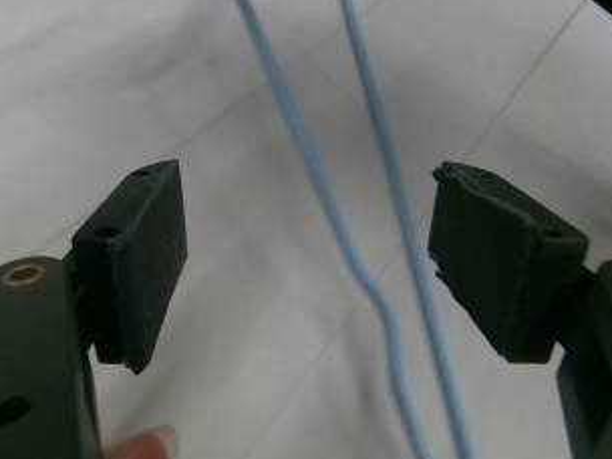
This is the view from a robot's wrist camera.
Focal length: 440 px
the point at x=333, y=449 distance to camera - 6 in
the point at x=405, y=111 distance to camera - 9 in
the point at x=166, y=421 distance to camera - 5 in
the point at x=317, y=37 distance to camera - 9 in
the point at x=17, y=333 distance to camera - 2 in
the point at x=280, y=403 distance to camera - 6 in
